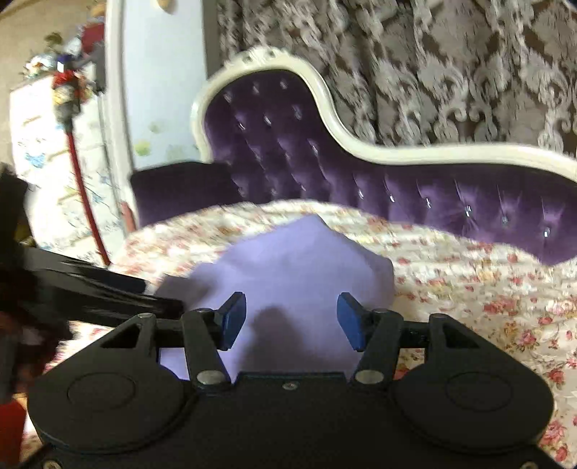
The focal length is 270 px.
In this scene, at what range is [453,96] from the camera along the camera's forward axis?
0.41 metres

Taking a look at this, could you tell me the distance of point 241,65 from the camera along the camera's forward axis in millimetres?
766

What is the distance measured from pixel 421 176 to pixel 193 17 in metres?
1.01

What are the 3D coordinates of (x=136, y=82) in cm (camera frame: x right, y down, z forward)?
(-55.9, -56.0, 73.1)

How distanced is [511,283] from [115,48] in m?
1.25

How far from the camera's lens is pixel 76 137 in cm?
87.1

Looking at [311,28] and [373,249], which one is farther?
[311,28]

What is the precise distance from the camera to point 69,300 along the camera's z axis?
0.356 feet

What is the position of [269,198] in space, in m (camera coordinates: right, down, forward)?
(-0.070, -0.123, 0.815)

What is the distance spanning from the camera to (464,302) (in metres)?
0.27

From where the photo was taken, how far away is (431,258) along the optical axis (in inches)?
15.13

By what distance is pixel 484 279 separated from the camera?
30.2 cm

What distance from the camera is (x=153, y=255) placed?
457mm

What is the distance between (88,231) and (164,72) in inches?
32.92

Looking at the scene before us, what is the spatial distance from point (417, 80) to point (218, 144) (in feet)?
2.01

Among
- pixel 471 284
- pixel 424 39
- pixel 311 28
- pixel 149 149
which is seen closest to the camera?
pixel 471 284

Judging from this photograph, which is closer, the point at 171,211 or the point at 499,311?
the point at 499,311

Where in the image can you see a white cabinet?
(54, 162)
